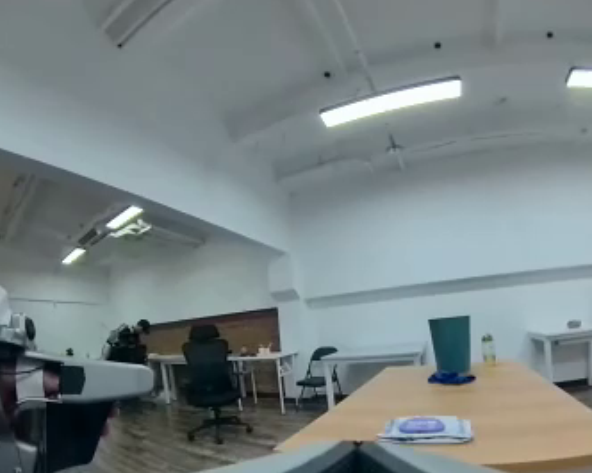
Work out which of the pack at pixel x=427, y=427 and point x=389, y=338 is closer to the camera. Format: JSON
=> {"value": "pack at pixel x=427, y=427"}
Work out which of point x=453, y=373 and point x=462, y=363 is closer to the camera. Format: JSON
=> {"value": "point x=453, y=373"}
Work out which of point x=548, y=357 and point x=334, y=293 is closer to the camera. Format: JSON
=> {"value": "point x=548, y=357"}
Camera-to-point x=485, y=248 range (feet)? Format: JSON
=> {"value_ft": 8.7}
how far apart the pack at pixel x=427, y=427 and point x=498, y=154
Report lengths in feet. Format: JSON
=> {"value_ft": 11.9}
